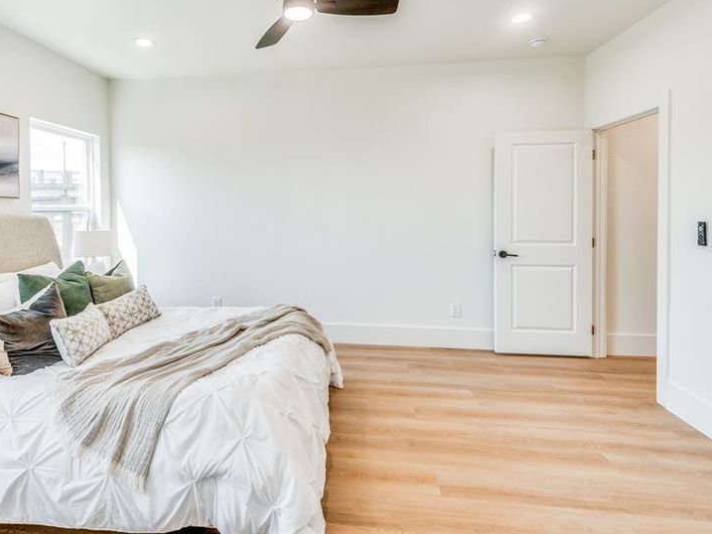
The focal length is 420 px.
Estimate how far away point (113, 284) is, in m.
2.68
